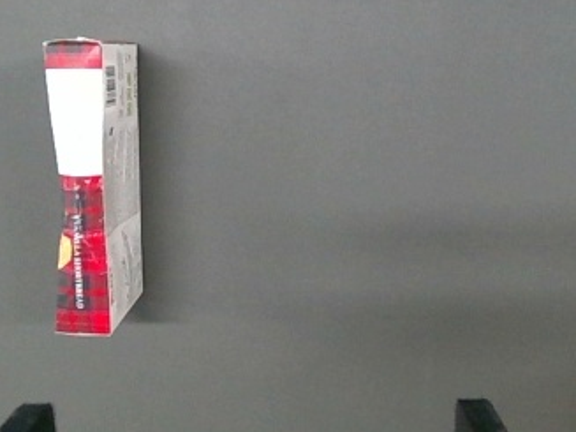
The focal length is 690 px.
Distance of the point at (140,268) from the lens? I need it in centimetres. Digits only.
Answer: 55.3
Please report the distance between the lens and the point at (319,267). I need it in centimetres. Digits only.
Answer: 56.1
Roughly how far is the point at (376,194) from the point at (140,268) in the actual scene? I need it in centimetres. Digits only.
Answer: 19.8
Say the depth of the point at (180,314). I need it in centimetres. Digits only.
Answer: 57.2
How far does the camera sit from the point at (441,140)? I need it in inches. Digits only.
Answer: 21.0
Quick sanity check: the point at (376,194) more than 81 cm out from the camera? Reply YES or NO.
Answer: NO
